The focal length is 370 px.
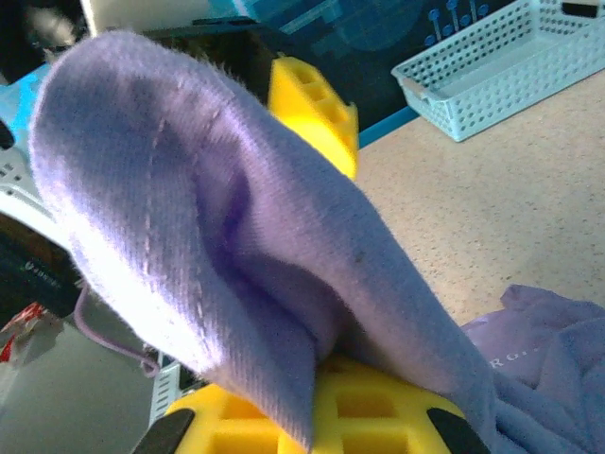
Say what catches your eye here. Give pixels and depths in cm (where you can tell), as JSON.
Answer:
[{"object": "t-shirt", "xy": [217, 217], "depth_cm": 5.8}, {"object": "pale blue perforated basket", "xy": [501, 65]}]

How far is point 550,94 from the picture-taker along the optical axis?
558mm

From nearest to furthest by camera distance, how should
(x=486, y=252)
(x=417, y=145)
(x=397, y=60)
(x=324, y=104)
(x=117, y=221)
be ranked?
1. (x=117, y=221)
2. (x=324, y=104)
3. (x=486, y=252)
4. (x=417, y=145)
5. (x=397, y=60)

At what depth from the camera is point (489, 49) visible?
0.698 m

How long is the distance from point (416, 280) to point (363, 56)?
2.347 ft

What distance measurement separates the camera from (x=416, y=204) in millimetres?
531

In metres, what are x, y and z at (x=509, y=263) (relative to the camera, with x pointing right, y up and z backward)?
(0.225, -0.036, -0.401)

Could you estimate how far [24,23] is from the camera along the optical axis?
0.658ft

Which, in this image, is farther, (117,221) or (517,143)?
(517,143)

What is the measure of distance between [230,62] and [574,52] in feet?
1.901

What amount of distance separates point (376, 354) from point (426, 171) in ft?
1.790

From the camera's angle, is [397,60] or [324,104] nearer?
[324,104]

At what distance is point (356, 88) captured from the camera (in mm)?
723

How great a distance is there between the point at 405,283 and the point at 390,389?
21 mm

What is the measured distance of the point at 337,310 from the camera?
67mm

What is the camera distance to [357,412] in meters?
0.070

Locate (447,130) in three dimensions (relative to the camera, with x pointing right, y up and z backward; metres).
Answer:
(0.230, 0.161, -0.589)

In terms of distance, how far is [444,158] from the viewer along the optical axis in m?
0.576
